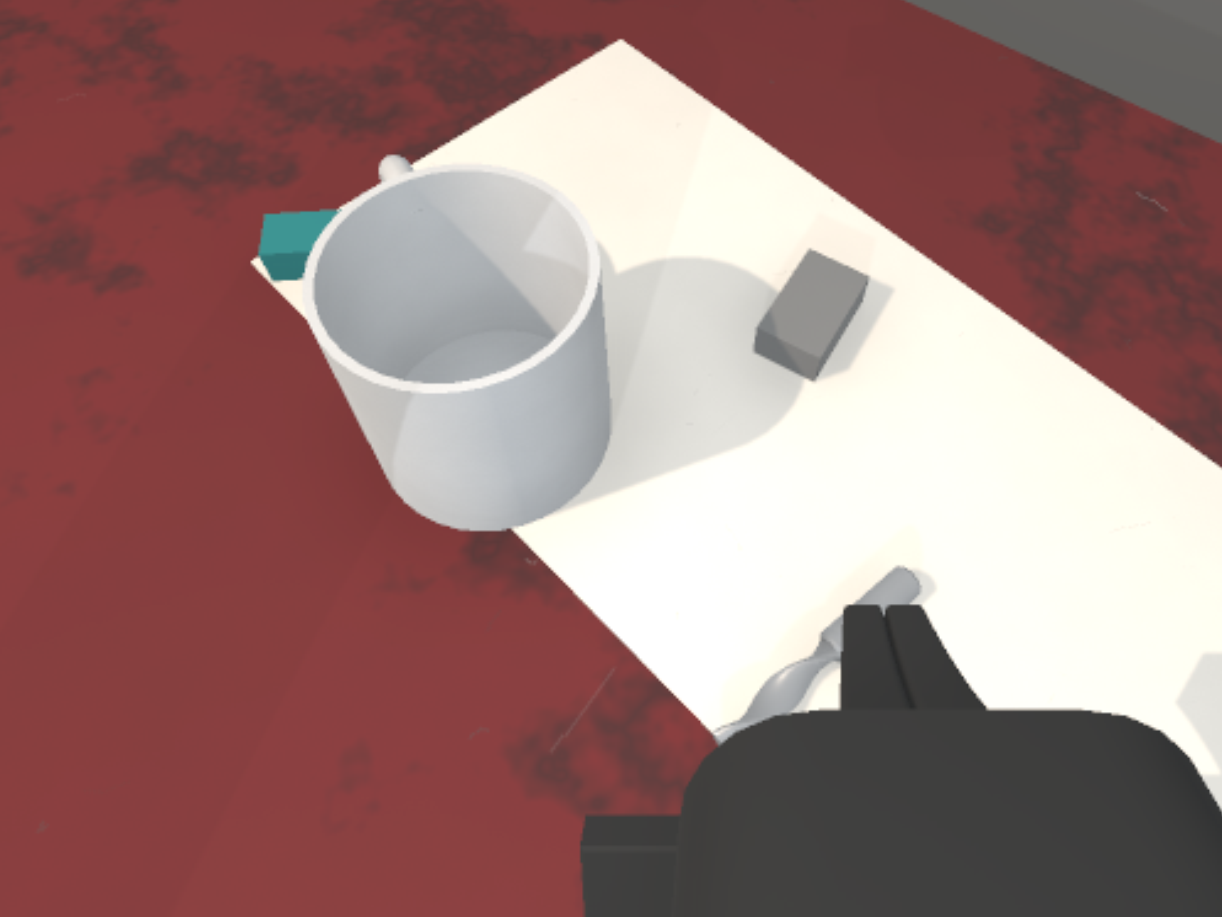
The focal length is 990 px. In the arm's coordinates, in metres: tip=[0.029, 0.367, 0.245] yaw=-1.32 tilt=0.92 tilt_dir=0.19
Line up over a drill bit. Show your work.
Drill bit: at (802, 672)
Spot straight below the gripper: (787, 796)
Offset right in the image: about 0.005 m
Offset up in the image: about 0.034 m
Image right, in the arm's axes = (cos(yaw), sin(yaw)) = (cos(-1.32), sin(-1.32)) = (0.248, -0.969)
Image up, in the arm's axes = (-sin(yaw), cos(yaw)) = (0.969, 0.248)
Move = offset right * image right + offset up * image up = 0.005 * (0.248, -0.969) + 0.034 * (0.969, 0.248) = (0.034, 0.004) m
Target = tip + move = (0.029, 0.367) + (0.034, 0.004) = (0.063, 0.371) m
Distance to move = sqrt(0.034^2 + 0.004^2) = 0.034 m
Lined up before moving (within 0.02 m)? 0.034 >= 0.02, so no
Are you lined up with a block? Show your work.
Block: at (810, 315)
Spot straight below the gripper: (787, 796)
Offset right in the image: about 0.012 m
Offset up in the image: about 0.165 m
Image right, in the arm's axes = (cos(yaw), sin(yaw)) = (cos(-1.32), sin(-1.32)) = (0.248, -0.969)
Image up, in the arm's axes = (-sin(yaw), cos(yaw)) = (0.969, 0.248)
Move = offset right * image right + offset up * image up = 0.012 * (0.248, -0.969) + 0.165 * (0.969, 0.248) = (0.163, 0.029) m
Target = tip + move = (0.029, 0.367) + (0.163, 0.029) = (0.192, 0.396) m
Distance to move = sqrt(0.163^2 + 0.029^2) = 0.166 m
Lined up (within 0.02 m)? 0.166 >= 0.02, so no
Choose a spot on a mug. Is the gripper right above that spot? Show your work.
Mug: at (468, 313)
Spot straight below the gripper: (787, 796)
Offset right in the image: about -0.116 m
Offset up in the image: about 0.161 m
Image right, in the arm's axes = (cos(yaw), sin(yaw)) = (cos(-1.32), sin(-1.32)) = (0.248, -0.969)
Image up, in the arm's axes = (-sin(yaw), cos(yaw)) = (0.969, 0.248)
Move = offset right * image right + offset up * image up = -0.116 * (0.248, -0.969) + 0.161 * (0.969, 0.248) = (0.127, 0.152) m
Target = tip + move = (0.029, 0.367) + (0.127, 0.152) = (0.156, 0.519) m
Distance to move = sqrt(0.127^2 + 0.152^2) = 0.198 m
Lined up (within 0.02 m)? 0.198 >= 0.02, so no
